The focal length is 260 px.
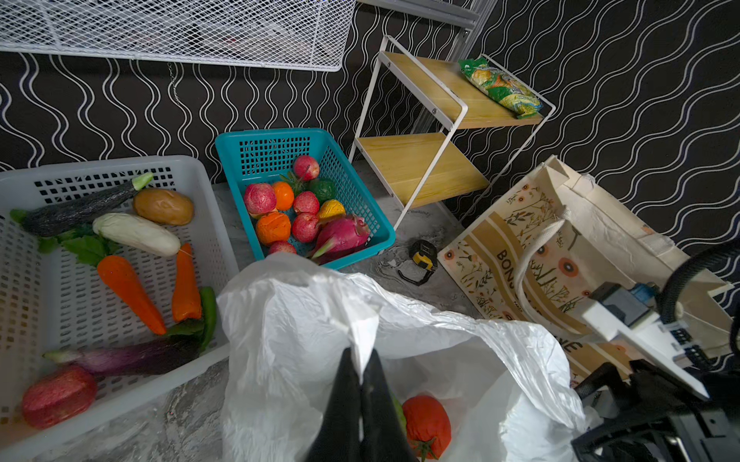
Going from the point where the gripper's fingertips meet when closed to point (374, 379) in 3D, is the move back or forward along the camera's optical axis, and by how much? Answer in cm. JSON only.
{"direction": "back", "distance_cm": 2.0}

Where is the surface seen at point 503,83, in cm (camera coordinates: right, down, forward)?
(25.2, -22.2, 46.5)

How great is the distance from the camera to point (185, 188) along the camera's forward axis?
48.3 centimetres

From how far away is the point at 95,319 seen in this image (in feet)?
1.209

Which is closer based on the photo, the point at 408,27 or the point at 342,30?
the point at 342,30

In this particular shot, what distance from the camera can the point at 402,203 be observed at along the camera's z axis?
0.492 meters

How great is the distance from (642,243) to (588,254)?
22.0 cm

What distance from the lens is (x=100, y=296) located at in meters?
0.388

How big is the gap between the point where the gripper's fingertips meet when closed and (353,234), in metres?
0.403

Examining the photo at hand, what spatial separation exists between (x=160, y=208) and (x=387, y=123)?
0.608 m

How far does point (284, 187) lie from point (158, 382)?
361mm

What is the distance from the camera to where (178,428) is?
33.6 cm

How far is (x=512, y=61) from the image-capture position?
624 mm

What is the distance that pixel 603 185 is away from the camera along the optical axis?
531 millimetres

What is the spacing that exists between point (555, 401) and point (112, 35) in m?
0.491

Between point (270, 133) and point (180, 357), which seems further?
point (270, 133)

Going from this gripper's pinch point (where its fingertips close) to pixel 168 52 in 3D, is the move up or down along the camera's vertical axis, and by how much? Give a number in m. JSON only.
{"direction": "up", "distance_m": 0.223}

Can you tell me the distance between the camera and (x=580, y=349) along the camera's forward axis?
1.477 ft

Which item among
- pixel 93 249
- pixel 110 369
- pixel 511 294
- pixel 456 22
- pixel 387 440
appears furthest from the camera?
pixel 456 22

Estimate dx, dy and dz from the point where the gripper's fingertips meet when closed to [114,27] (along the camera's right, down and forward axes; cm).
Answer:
(-24.7, -22.6, 16.2)

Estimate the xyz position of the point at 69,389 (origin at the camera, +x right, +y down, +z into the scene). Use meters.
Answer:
(-0.325, 0.181, 0.287)

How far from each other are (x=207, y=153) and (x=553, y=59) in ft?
2.517

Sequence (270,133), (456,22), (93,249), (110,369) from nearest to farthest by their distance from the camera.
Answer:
(110,369), (93,249), (270,133), (456,22)

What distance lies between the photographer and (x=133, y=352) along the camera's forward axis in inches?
13.09

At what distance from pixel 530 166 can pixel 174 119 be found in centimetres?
77.8

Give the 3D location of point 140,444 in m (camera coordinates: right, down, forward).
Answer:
(-0.273, 0.262, 0.317)

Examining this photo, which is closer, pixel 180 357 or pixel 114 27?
pixel 114 27
